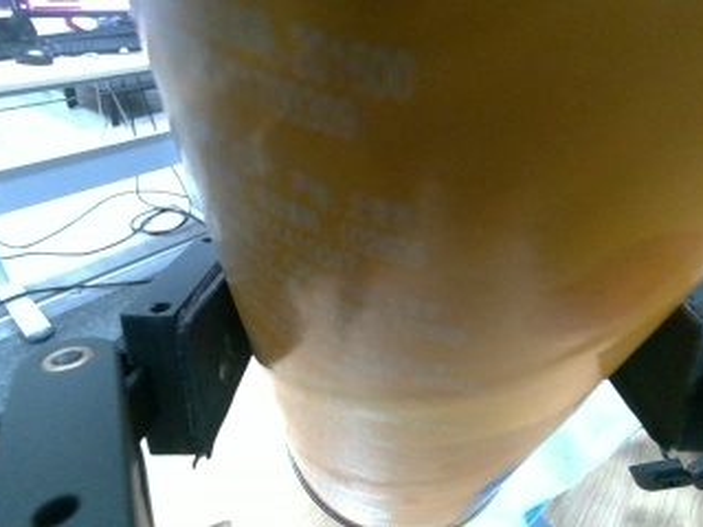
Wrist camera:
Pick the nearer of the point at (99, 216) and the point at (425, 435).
point at (425, 435)
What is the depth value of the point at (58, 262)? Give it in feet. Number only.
6.0
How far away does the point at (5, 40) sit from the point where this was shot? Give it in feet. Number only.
4.4
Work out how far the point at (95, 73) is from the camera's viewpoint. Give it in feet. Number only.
4.2
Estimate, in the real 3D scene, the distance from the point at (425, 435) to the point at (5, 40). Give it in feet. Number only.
5.6
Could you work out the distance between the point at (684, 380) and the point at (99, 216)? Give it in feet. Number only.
7.7
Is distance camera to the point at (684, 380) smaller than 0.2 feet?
no
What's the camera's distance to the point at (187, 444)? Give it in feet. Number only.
0.3
